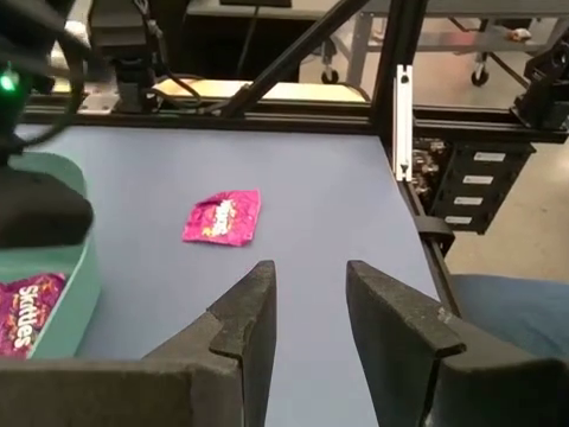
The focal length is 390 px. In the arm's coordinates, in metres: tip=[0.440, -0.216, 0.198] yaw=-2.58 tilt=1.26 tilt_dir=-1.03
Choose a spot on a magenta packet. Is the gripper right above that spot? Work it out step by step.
Magenta packet: pixel (13, 306)
Going straight down, the gripper lands: below the picture
Error right in the picture: about -0.216 m
Error up in the picture: about 0.126 m
Picture right, in the arm's axes = (cos(yaw), sin(yaw)) = (cos(-2.58), sin(-2.58)) = (-0.846, -0.533)
Picture up, in the arm's axes = (-sin(yaw), cos(yaw)) = (0.533, -0.846)
Move = error right * picture right + error up * picture up = -0.216 * (-0.846, -0.533) + 0.126 * (0.533, -0.846) = (0.250, 0.009) m
Target = tip + move = (0.440, -0.216) + (0.250, 0.009) = (0.690, -0.207) m
Distance to move = sqrt(0.250^2 + 0.009^2) = 0.250 m
Lined up (within 0.02 m)? 0.250 >= 0.02, so no
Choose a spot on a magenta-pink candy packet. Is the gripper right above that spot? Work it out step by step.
Magenta-pink candy packet: pixel (223, 215)
Going straight down, the gripper lands: below the picture
Error right in the picture: about -0.057 m
Error up in the picture: about 0.259 m
Picture right, in the arm's axes = (cos(yaw), sin(yaw)) = (cos(-2.58), sin(-2.58)) = (-0.846, -0.533)
Picture up, in the arm's axes = (-sin(yaw), cos(yaw)) = (0.533, -0.846)
Move = error right * picture right + error up * picture up = -0.057 * (-0.846, -0.533) + 0.259 * (0.533, -0.846) = (0.186, -0.189) m
Target = tip + move = (0.440, -0.216) + (0.186, -0.189) = (0.626, -0.405) m
Distance to move = sqrt(0.186^2 + (-0.189)^2) = 0.265 m
Lined up (within 0.02 m)? 0.265 >= 0.02, so no
